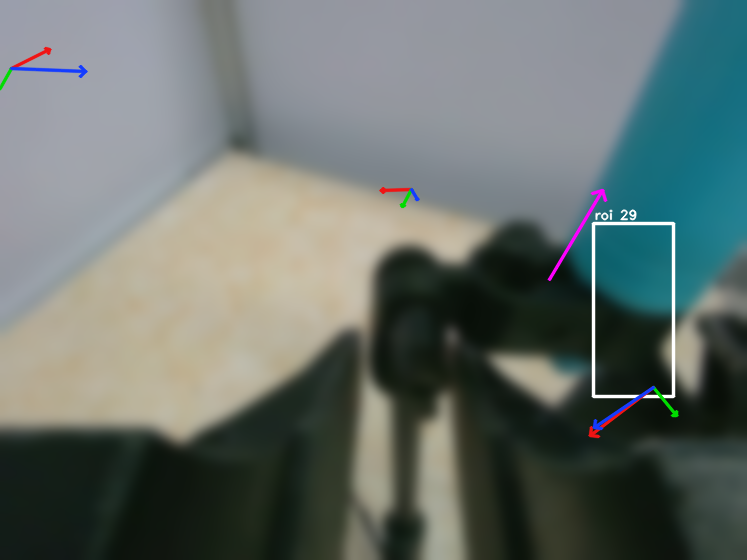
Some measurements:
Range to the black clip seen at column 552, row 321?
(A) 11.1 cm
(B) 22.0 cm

A

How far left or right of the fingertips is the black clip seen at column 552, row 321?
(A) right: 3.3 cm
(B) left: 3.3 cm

A

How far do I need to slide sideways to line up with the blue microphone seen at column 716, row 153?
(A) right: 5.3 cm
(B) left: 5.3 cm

A

